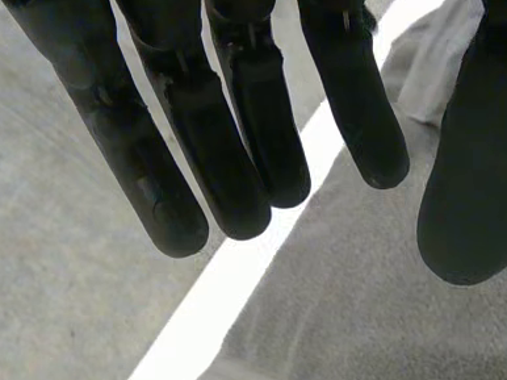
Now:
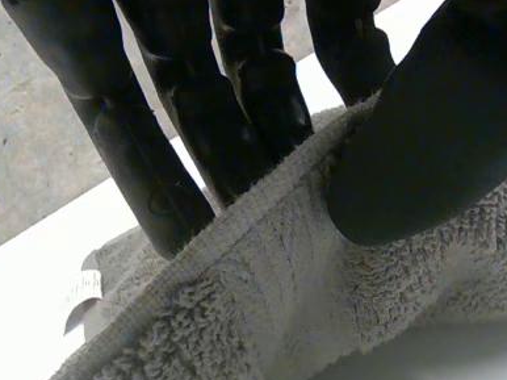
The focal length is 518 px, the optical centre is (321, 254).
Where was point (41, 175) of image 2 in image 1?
[110, 349]
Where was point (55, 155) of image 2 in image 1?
[115, 328]
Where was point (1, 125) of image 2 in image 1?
[66, 322]
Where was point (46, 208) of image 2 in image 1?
[124, 373]
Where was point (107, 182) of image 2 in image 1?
[163, 332]
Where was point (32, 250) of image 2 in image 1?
out of view
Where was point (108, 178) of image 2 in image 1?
[163, 327]
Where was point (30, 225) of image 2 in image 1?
out of view
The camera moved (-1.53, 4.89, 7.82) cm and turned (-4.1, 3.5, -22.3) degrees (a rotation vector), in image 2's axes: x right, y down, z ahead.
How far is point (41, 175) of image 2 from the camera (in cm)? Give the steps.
Match in image 1: (110, 349)
Lens distortion: small
Without the rotation = (110, 349) rotated by (4.1, -3.5, 22.3) degrees = (60, 219)
Disparity in y = 219 - 175 = 44 px
Pixels from centre = 219 - 254 = -35 px
Depth = (focal length × move down - pixels from centre × move ahead) / disparity = (518 × 4.89 - (-35) × 7.82) / 44 = (2533.02 - (-273.7)) / 44 = 2806.72 / 44 = 63.8 cm
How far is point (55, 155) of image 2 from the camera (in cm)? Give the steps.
Match in image 1: (115, 328)
Lens distortion: small
Without the rotation = (115, 328) rotated by (4.1, -3.5, 22.3) degrees = (73, 201)
Disparity in y = 201 - 155 = 46 px
Pixels from centre = 201 - 254 = -53 px
Depth = (focal length × move down - pixels from centre × move ahead) / disparity = (518 × 4.89 - (-53) × 7.82) / 46 = (2533.02 - (-414.46)) / 46 = 2947.48 / 46 = 64.1 cm
